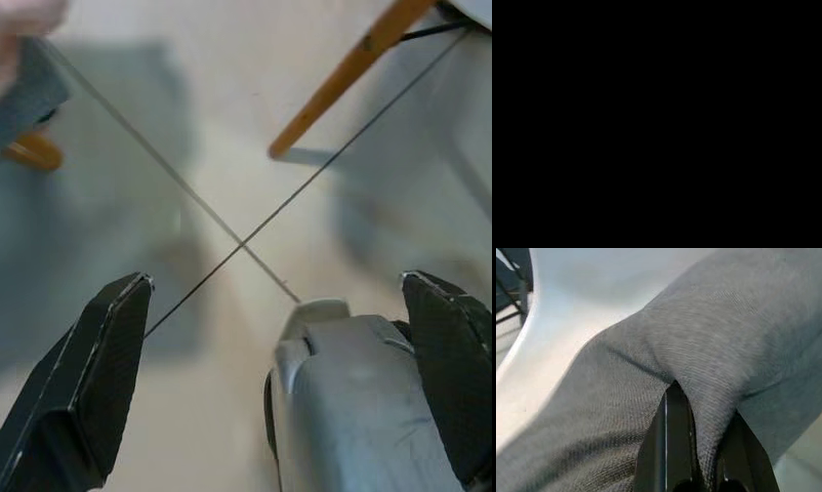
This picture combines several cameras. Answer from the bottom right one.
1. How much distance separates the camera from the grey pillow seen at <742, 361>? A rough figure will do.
From the look of it, the grey pillow seen at <742, 361> is 81 mm from the camera.
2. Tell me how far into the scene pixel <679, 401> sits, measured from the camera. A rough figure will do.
The depth of pixel <679, 401> is 86 mm.
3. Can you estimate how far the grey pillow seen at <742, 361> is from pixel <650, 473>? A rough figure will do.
The direct distance between pixel <650, 473> and the grey pillow seen at <742, 361> works out to 37 mm.
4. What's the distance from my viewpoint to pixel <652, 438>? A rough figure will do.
The camera's distance to pixel <652, 438> comes out to 76 mm.
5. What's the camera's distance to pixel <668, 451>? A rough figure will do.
Pixel <668, 451> appears at a camera distance of 69 mm.
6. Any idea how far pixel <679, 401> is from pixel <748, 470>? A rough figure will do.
Measured point to point, pixel <679, 401> and pixel <748, 470> are 27 mm apart.
